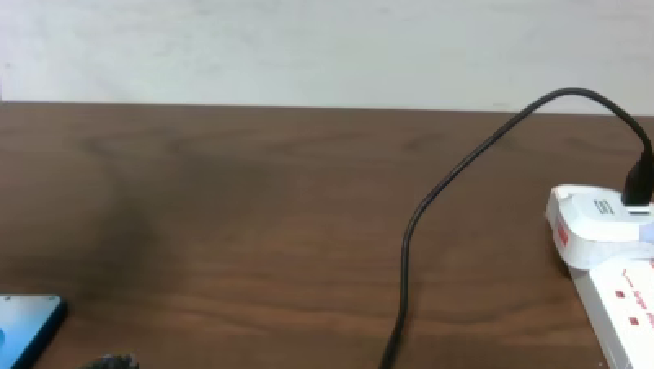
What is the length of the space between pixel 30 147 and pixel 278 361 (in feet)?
1.30

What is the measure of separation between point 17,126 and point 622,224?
60.0 centimetres

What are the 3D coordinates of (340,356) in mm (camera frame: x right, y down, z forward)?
(8, 99, 300)

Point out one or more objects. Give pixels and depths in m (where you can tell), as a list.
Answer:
- cable (405,293)
- socket (633,301): 0.285 m

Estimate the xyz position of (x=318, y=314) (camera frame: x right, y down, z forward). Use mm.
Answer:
(-4, 81, 332)

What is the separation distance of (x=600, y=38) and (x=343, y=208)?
33.1 cm

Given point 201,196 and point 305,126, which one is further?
point 305,126

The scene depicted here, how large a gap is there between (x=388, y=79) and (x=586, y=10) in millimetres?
212

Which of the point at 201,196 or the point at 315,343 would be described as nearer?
the point at 315,343

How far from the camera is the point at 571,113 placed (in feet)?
1.88

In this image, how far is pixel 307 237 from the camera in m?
0.40

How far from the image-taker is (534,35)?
535 mm

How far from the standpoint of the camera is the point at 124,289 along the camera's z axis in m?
0.36

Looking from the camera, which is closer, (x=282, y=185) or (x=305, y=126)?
(x=282, y=185)

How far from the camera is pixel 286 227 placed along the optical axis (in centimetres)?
41.4

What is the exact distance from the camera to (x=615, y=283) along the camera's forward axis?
0.30 metres

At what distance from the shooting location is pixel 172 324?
0.33 meters

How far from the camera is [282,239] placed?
0.40m
